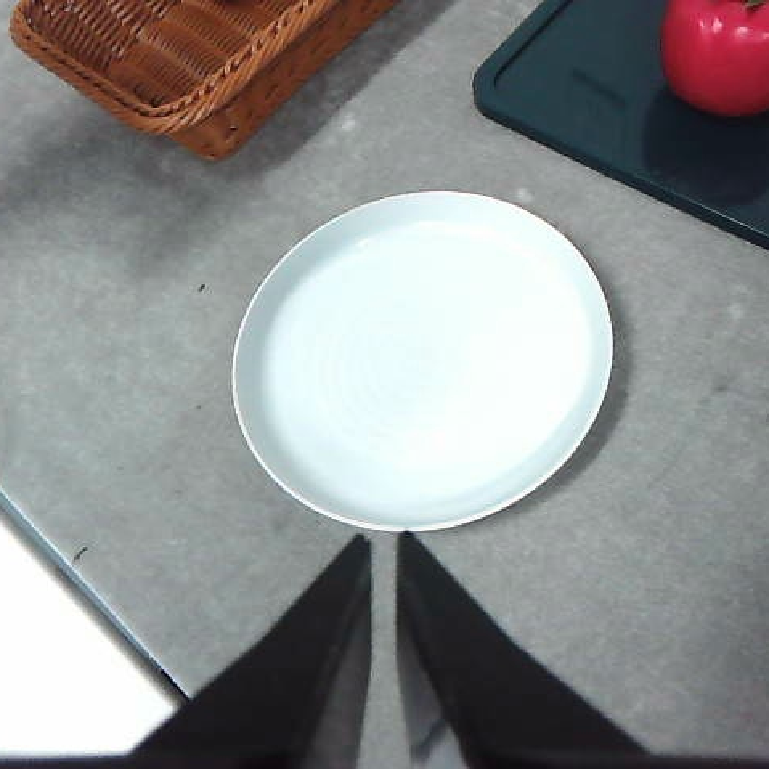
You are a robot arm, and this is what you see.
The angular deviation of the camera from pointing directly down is 28 deg.
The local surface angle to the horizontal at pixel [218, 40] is 1 deg.
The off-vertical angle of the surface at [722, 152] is 88 deg.
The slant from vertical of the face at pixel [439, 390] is 90 deg.
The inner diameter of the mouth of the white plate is 177 millimetres.
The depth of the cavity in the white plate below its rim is 13 millimetres.
